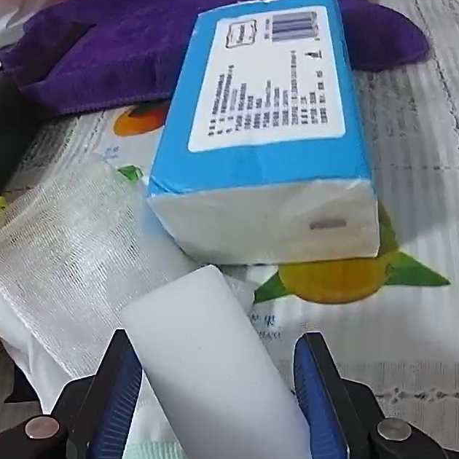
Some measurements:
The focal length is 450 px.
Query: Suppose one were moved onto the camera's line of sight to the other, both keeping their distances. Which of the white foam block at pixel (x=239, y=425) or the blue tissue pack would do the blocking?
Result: the white foam block
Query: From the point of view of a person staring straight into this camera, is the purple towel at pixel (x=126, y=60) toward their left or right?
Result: right
